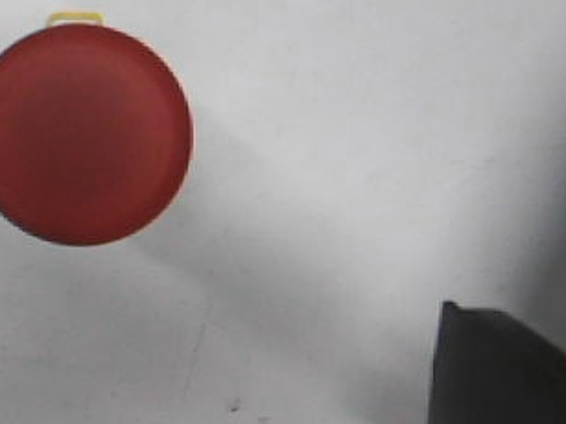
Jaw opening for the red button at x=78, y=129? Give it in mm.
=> 37 mm, roughly.
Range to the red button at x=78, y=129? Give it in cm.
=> Looks like 15.2 cm.
